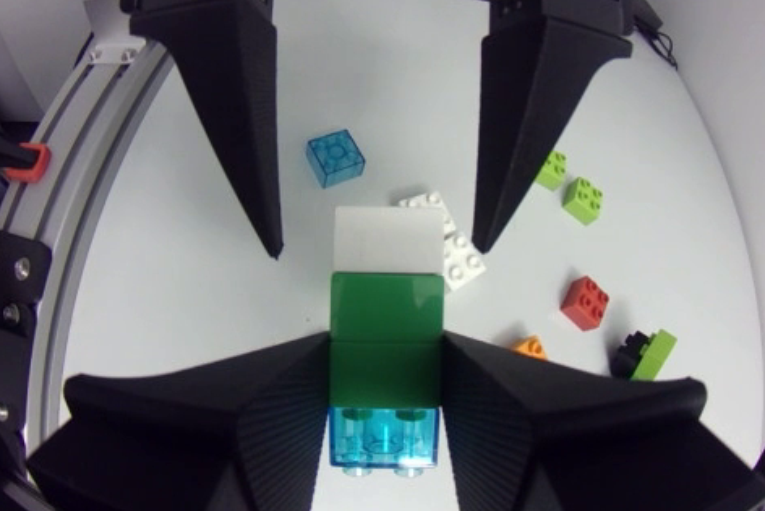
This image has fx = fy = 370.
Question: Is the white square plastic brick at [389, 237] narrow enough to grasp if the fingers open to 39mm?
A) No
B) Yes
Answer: B)

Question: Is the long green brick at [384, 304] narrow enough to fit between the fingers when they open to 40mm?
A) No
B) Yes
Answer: B)

